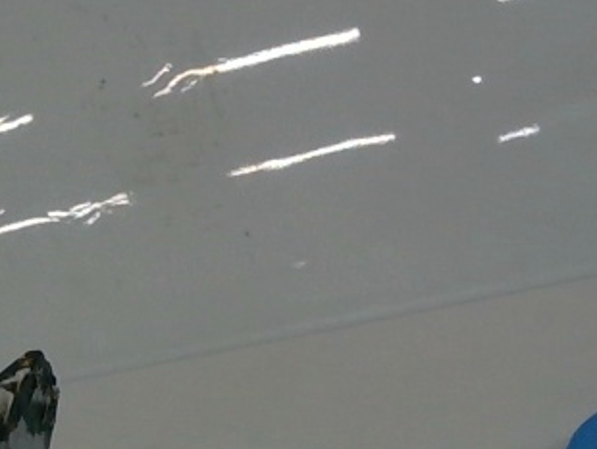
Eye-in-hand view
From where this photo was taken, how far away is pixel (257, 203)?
From the viewpoint of this photo, pixel (257, 203) is 0.510 meters away.
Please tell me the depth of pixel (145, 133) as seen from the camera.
From the look of it, pixel (145, 133) is 0.514 meters from the camera.
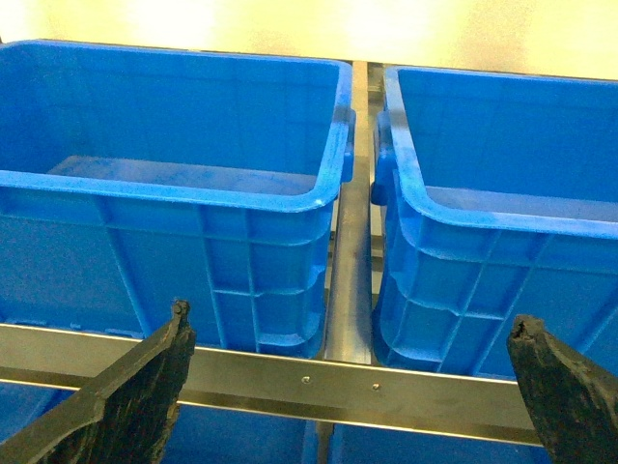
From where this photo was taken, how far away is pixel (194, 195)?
From the viewpoint of this photo, pixel (194, 195) is 0.217 meters away.
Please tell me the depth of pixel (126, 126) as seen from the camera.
From the look of it, pixel (126, 126) is 0.531 meters from the camera.
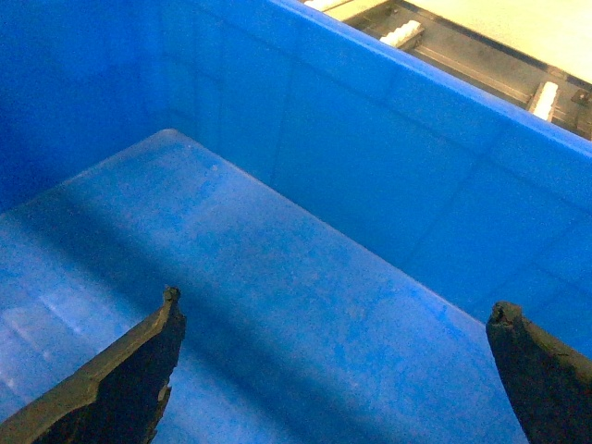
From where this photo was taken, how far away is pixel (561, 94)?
From the viewpoint of this photo, pixel (561, 94) is 0.692 meters away.
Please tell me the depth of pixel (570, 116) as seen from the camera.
From the look of it, pixel (570, 116) is 0.666 meters from the camera.
